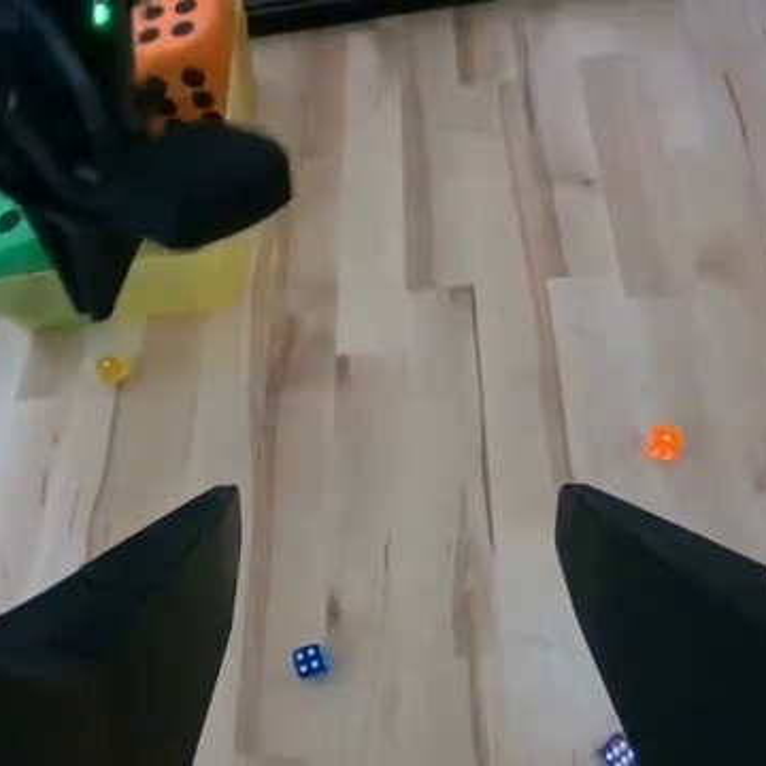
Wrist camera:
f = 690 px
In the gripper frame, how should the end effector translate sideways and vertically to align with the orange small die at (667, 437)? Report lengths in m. Right 0.160 meters, then down 0.090 meters
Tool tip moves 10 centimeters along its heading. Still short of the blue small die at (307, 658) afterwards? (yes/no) Yes
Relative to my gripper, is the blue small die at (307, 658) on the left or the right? Left
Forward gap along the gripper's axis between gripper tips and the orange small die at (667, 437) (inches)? 9.1 inches
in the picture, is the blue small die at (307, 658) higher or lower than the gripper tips Lower
